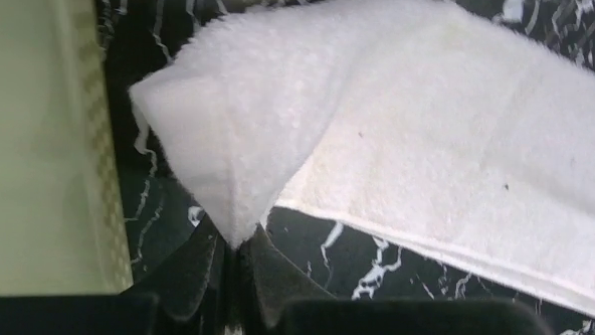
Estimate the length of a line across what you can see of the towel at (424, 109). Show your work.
Real size ~ 16.6 cm
Edges: (395, 243), (448, 1)
Apparent size = sqrt((448 - 395)**2 + (243 - 1)**2) = 248 px
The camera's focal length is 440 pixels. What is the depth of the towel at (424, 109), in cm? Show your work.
Depth = focal length * real size / apparent size = 440 * 16.6 / 248 = 29.5 cm
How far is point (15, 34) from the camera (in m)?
0.246
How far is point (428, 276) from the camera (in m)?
0.329
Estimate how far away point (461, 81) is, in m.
0.277
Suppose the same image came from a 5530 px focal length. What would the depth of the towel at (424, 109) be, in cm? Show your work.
Depth = focal length * real size / apparent size = 5530 * 16.6 / 248 = 370.2 cm
